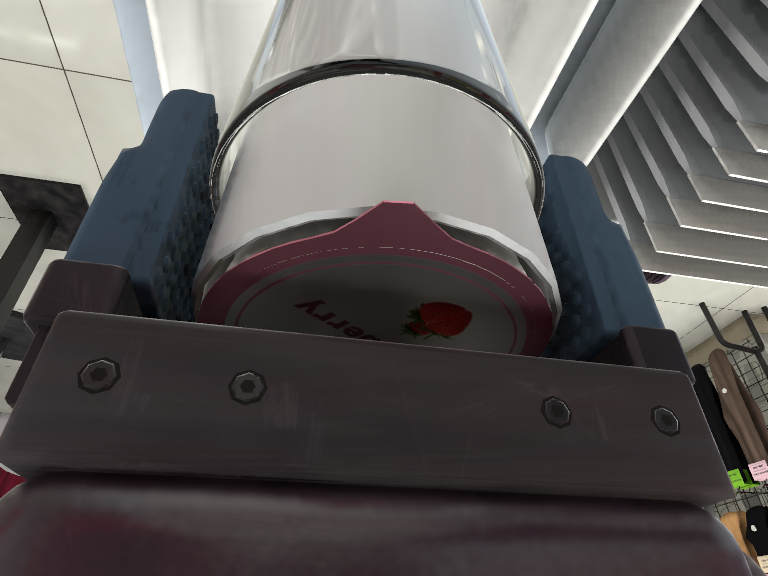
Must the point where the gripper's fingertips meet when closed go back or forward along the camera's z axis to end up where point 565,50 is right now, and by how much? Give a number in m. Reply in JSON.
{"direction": "forward", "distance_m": 0.071}

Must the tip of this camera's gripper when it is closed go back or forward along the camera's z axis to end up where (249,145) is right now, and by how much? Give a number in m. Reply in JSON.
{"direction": "back", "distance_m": 0.032}

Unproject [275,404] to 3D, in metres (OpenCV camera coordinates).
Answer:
(-0.014, 0.015, 0.062)

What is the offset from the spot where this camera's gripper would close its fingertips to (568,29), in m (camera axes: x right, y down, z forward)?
(0.077, -0.078, 0.069)

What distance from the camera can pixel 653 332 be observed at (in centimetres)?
8.9

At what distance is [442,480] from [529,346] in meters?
0.04

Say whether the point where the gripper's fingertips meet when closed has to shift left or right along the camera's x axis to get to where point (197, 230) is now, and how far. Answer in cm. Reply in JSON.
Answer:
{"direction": "left", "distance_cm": 3.9}

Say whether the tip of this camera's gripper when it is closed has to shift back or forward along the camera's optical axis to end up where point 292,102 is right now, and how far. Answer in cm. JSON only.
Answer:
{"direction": "back", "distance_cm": 3.4}

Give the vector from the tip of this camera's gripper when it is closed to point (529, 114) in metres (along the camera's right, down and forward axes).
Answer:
(0.070, -0.053, 0.097)

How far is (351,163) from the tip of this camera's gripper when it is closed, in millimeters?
52

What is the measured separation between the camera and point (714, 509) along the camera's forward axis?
200.8 cm

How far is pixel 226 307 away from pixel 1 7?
1.33 meters

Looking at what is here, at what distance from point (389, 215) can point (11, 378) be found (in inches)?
120.86

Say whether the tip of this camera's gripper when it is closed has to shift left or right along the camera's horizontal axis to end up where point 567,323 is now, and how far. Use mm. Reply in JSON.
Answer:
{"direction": "right", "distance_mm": 41}

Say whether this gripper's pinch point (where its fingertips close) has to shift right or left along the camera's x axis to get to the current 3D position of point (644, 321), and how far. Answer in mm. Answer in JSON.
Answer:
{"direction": "right", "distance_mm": 52}

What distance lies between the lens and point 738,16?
20.1 cm

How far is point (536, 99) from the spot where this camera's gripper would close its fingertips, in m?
0.13

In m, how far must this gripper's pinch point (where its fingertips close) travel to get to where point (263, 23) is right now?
0.17

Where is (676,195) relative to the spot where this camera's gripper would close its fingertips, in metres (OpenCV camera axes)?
(0.136, -0.015, 0.092)

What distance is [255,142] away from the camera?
9.5 centimetres
